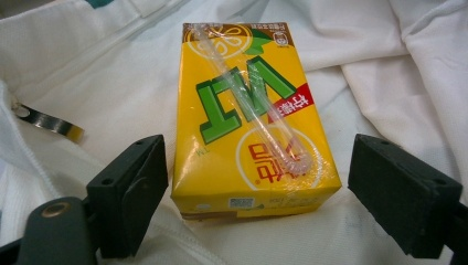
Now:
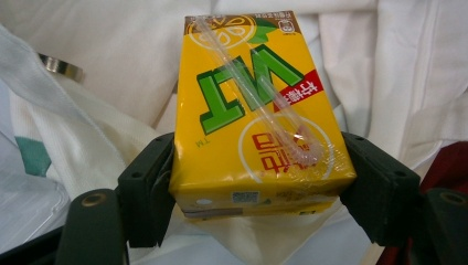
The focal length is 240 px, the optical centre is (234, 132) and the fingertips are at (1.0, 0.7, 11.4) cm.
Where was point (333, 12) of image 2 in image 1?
[357, 61]
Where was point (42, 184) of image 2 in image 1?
out of view
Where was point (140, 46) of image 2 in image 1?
[151, 109]
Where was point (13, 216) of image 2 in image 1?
out of view
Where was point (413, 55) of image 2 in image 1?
out of view
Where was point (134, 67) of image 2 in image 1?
[140, 129]
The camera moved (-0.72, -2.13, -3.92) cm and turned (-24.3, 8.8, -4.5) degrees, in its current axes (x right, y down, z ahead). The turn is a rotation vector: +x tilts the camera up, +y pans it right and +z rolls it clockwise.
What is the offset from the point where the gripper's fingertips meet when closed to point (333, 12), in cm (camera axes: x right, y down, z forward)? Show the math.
Match in image 1: (357, 61)
Lens distortion: small
Without the rotation = (357, 61) rotated by (24.3, -8.8, 4.5) degrees = (346, -52)
Shift in y = -52 - 12 = -64 px
Pixels from centre = -52 - 132 = -184 px
Depth = (focal length · move down - pixels from centre · move ahead) / shift = (240 · (-2.13) - (-184) · (-3.92)) / (-64) = (-511.2 - 721.28) / (-64) = -1232.48 / (-64) = 19.3 cm
Right of the camera = (x - centre x) · depth / focal length = (333 - 234) · 19.3 / 240 = 8.0 cm
Down from the camera = (y - centre y) · depth / focal length = (12 - 132) · 19.3 / 240 = -9.7 cm
From the fingertips = (right, down, depth) - fingertips = (8.0, -9.7, 19.3) - (1.0, 0.7, 11.4) = (7.0, -10.4, 7.9) cm
Between the fingers? no
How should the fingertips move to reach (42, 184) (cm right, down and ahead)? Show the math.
Match in image 1: out of view, so can't triangulate
Depth by eye ≈ 15.7 cm
Right of the camera = (x - centre x) · depth / focal length = (42 - 234) · 15.7 / 240 = -12.6 cm
Down from the camera = (y - centre y) · depth / focal length = (184 - 132) · 15.7 / 240 = 3.4 cm
From the fingertips = (right, down, depth) - fingertips = (-12.6, 3.4, 15.7) - (1.0, 0.7, 11.4) = (-13.6, 2.7, 4.3) cm
Between the fingers? no
